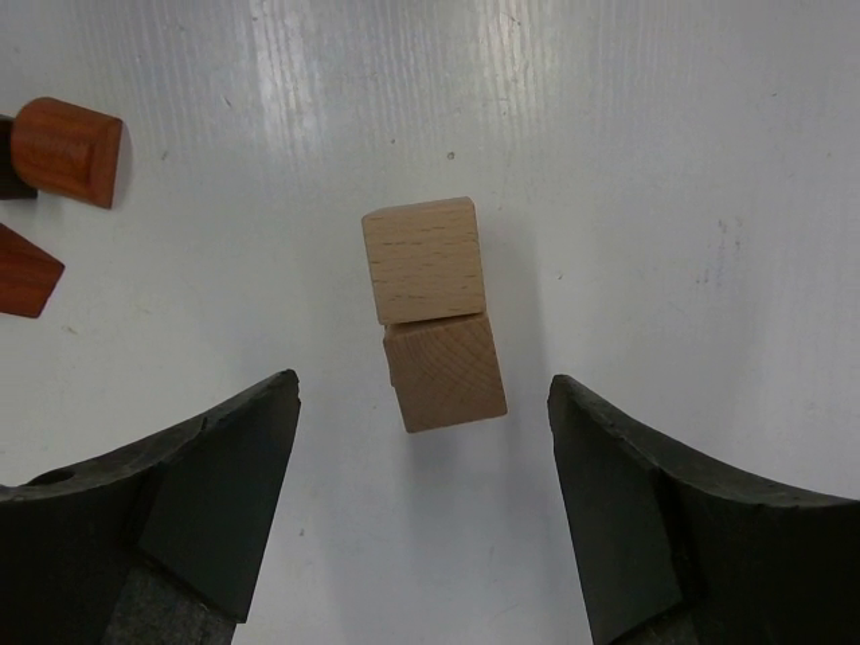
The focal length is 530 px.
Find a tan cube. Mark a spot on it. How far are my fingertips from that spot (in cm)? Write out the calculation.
Where the fingertips would meet: at (421, 385), depth ≈ 14.9 cm
Tan cube: at (422, 245), depth ≈ 13.8 cm
Forward = object depth - fingertip depth = 13.8 - 14.9 = -1.1 cm
Right of the fingertips ≈ 0.1 cm
Down from the fingertips ≈ -3.8 cm
Total distance = √(forward² + right² + down²) = √((-1.1)² + 0.1² + (-3.8)²) = 4.0 cm
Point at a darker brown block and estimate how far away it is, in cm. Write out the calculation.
Location: (63, 141)
Edge pixels: (54, 192), (79, 107)
Size in the image = √((79 - 54)² + (192 - 107)²) = 89 px
Actual size ≈ 3.3 cm
Distance = focal length × actual size / size in the image = 530 × 3.3 / 89 = 19.7 cm
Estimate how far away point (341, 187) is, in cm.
20.7
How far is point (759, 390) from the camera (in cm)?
22.4
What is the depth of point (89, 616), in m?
0.067
